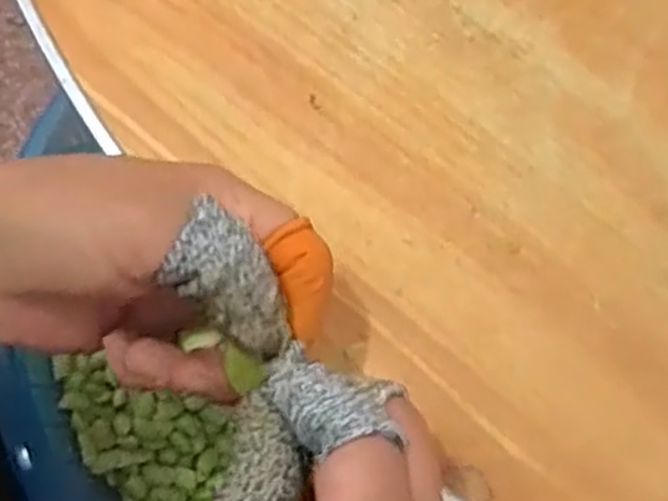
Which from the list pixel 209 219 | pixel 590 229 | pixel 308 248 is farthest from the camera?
pixel 590 229

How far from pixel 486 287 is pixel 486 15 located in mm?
112

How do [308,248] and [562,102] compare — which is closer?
[308,248]

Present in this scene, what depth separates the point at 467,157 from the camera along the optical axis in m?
0.324

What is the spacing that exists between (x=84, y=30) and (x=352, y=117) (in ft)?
0.375

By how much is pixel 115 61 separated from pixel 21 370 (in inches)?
7.69

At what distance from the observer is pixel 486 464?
293 mm

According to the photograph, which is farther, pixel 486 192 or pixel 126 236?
pixel 486 192

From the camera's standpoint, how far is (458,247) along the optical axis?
314 millimetres

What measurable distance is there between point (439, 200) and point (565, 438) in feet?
0.305

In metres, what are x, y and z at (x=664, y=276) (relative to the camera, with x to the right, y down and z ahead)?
(0.119, 0.009, 0.316)

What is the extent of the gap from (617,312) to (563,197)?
4.6 centimetres

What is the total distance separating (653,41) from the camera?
0.343m

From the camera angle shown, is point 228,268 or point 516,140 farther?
point 516,140

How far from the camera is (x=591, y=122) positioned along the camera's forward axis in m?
0.333

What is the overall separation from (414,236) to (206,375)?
4.09 inches

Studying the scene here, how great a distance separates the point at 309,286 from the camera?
0.248 m

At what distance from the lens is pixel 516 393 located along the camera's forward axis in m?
0.301

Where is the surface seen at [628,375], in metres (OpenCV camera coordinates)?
(0.102, 0.043, 0.305)

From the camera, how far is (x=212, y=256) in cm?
21.5

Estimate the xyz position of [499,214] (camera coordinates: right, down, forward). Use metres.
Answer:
(0.061, -0.014, 0.319)

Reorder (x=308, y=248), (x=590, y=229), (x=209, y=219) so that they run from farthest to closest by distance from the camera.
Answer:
(x=590, y=229) > (x=308, y=248) > (x=209, y=219)

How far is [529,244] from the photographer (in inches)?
12.47
